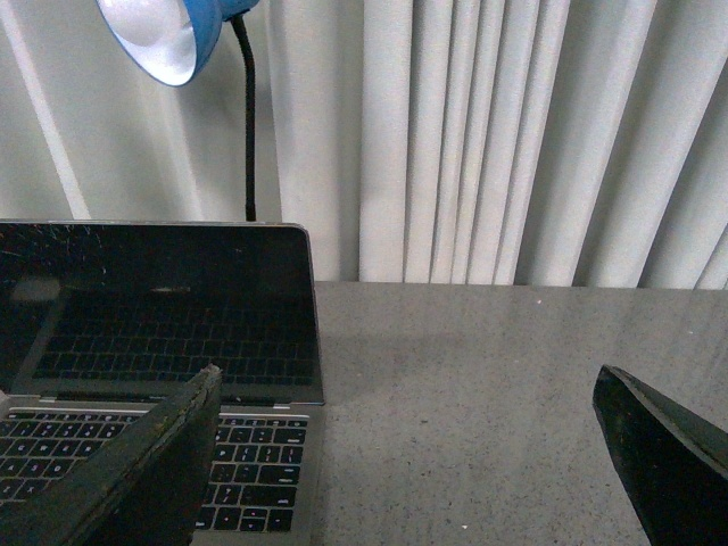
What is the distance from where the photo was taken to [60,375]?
1.293ft

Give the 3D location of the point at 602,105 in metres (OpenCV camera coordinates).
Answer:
(0.262, -0.192, 0.495)

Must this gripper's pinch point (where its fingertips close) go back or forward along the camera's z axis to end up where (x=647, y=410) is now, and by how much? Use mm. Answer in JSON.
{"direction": "back", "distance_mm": 17}

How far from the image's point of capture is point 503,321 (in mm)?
556

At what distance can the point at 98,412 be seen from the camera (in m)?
0.418

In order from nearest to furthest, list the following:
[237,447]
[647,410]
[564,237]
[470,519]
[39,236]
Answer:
[647,410] → [39,236] → [470,519] → [237,447] → [564,237]

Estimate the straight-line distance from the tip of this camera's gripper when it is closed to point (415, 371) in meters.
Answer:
0.388

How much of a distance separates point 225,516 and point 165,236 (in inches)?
8.20

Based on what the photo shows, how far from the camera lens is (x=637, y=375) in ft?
1.559

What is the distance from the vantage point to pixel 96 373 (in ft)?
1.291

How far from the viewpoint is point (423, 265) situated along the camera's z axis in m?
0.617

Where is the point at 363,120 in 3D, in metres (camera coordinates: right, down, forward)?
(-0.001, -0.185, 0.526)

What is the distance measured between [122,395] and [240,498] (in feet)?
0.498

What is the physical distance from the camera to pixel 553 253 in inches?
24.06

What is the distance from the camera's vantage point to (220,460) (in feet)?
1.222

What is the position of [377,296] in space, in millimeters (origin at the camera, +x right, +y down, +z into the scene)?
(17, 23, 600)

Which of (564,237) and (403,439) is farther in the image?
(564,237)

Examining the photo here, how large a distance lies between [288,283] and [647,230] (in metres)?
0.485

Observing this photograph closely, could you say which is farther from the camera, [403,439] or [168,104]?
[168,104]

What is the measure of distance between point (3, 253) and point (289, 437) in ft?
0.845

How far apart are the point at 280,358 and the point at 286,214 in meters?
0.263

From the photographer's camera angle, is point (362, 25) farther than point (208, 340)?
Yes

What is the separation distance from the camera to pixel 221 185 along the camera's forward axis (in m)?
0.573

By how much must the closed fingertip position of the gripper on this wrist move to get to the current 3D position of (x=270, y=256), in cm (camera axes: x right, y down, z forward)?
(-7.3, -3.8, 21.1)

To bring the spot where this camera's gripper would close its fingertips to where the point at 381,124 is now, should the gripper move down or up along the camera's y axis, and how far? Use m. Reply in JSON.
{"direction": "up", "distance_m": 0.196}

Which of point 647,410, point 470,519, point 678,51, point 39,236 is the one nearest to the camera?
point 647,410

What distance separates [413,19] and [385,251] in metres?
0.273
